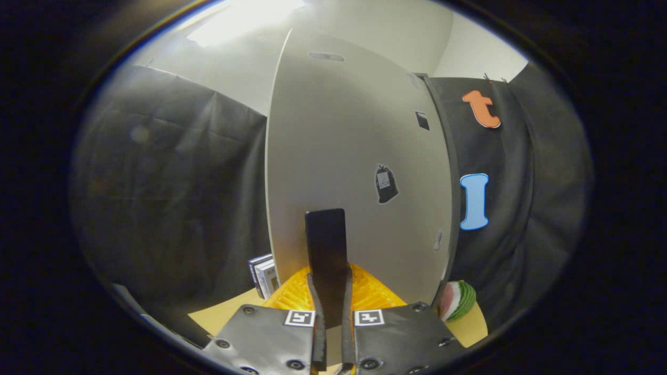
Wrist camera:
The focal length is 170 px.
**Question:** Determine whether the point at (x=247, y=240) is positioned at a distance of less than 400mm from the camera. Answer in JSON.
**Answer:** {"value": false}

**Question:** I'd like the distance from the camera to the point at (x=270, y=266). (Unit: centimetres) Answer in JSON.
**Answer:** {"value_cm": 62.4}

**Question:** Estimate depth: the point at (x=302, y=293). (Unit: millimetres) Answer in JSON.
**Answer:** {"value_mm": 90}

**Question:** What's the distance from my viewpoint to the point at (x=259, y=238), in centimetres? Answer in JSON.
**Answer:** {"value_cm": 90.8}

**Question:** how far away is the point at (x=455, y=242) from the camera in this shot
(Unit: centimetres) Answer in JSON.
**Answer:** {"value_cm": 27.4}

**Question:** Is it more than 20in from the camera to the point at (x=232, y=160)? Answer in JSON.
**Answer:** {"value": true}

